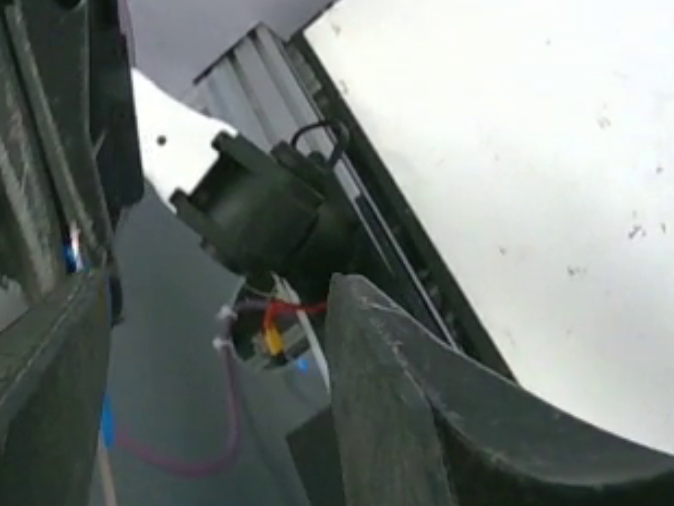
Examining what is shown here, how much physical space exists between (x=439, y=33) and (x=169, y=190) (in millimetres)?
279

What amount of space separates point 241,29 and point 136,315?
11.73 inches

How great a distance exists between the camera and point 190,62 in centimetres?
83.8

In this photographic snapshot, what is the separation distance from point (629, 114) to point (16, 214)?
1.584 feet

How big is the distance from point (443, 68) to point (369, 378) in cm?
59.6

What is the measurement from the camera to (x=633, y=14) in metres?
0.602

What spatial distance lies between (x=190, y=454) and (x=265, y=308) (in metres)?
0.125

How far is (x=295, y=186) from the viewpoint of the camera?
1.790 feet

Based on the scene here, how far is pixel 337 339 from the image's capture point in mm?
138

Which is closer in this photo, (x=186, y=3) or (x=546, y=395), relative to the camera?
(x=546, y=395)

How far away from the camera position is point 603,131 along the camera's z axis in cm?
57.7

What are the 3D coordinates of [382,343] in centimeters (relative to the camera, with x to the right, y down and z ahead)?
(0.5, 1.1, 11.0)

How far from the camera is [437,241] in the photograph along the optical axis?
0.616 meters

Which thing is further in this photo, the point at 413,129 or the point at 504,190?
the point at 413,129

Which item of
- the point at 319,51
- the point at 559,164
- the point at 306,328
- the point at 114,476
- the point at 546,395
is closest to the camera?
the point at 546,395

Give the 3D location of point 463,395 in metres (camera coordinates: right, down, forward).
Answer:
(0.013, 0.015, 0.094)

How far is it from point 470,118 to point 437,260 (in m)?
0.113

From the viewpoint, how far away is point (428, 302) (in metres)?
0.599

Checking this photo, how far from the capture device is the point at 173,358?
2.341 feet

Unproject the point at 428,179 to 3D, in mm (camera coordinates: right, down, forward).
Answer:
(66, -54, 643)

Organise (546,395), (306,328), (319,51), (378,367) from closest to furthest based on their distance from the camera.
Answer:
1. (378,367)
2. (546,395)
3. (306,328)
4. (319,51)

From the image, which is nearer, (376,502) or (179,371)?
(376,502)

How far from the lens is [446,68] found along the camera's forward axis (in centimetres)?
67.7
